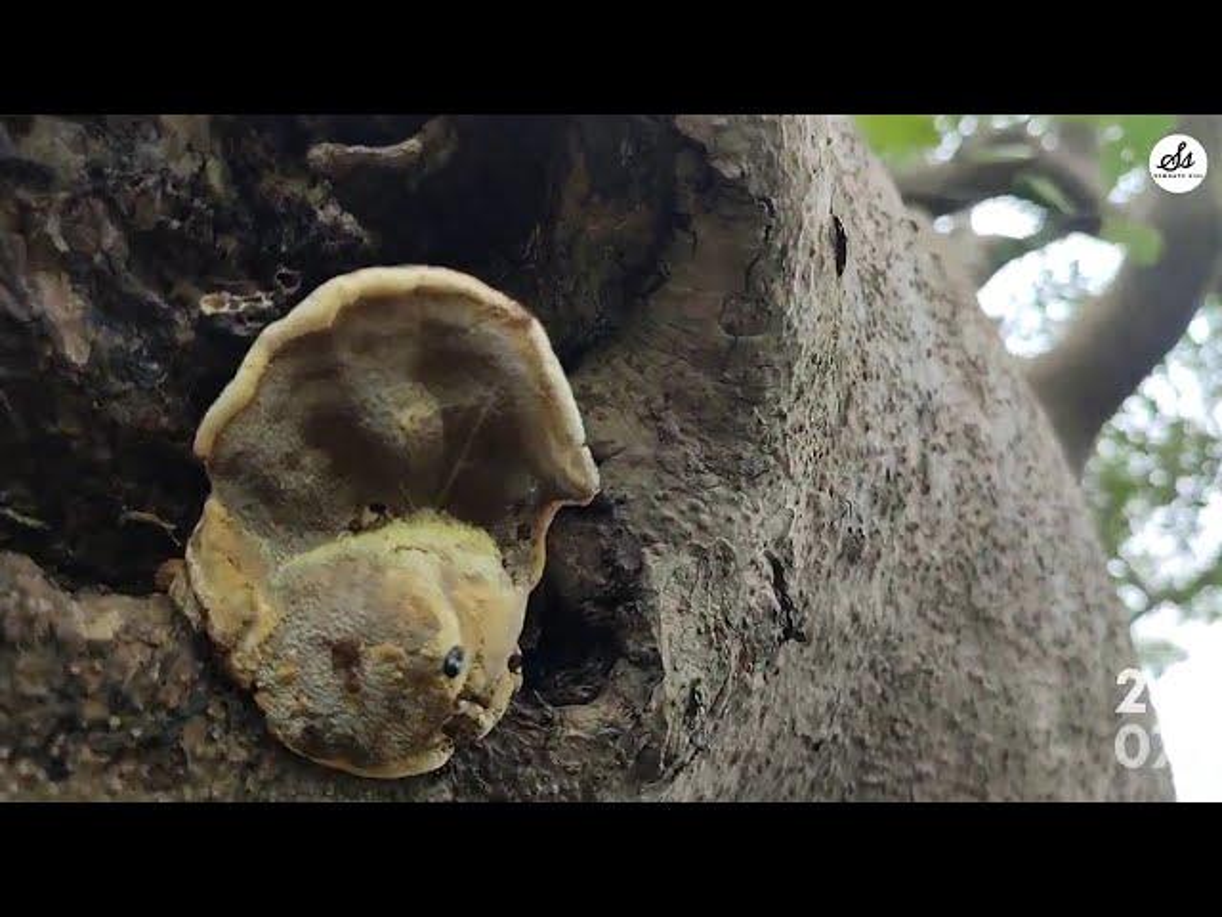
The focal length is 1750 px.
| the brown fungus cap at (382, 512) range from camera | 42.7cm. |
| spatial distance the dark hole in bark at (564, 650) to point (581, 136) | 13.7cm. |
| camera depth of the dark hole in bark at (564, 650) | 47.2cm. |
| point (581, 136) distance from lens | 46.5cm. |
